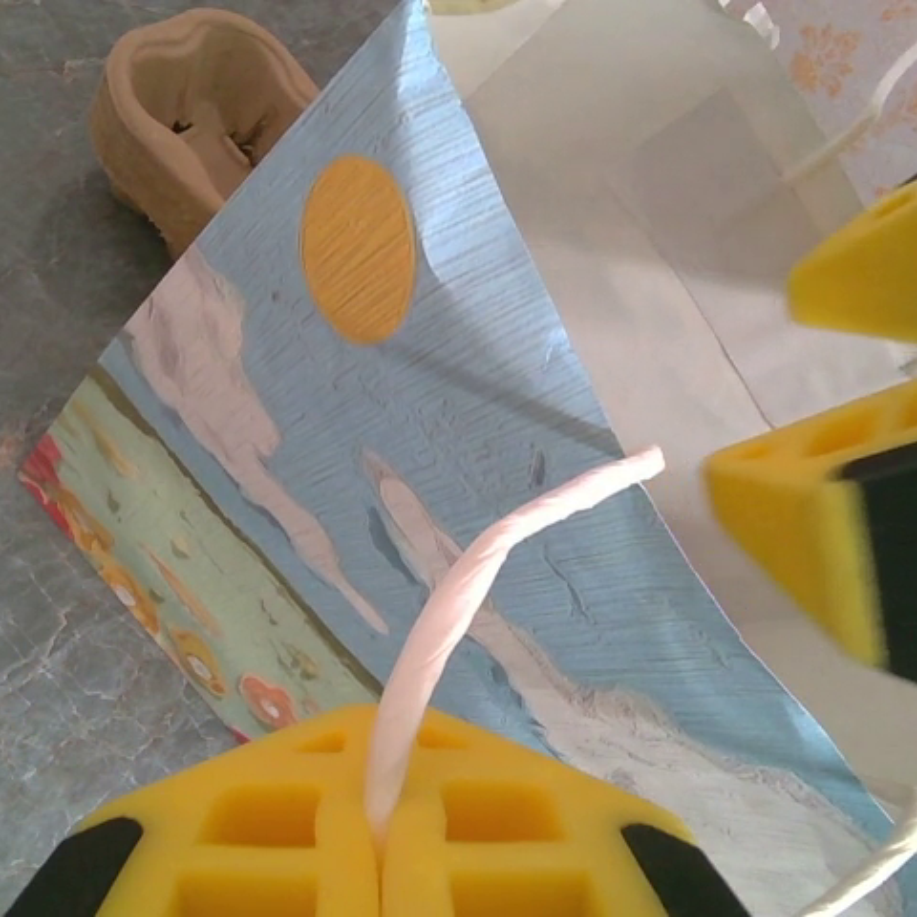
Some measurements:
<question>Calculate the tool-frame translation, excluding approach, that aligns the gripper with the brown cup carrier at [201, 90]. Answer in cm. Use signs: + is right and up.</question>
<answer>(-8.7, 7.6)</answer>
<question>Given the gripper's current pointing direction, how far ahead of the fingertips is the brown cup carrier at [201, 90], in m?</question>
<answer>0.331</answer>
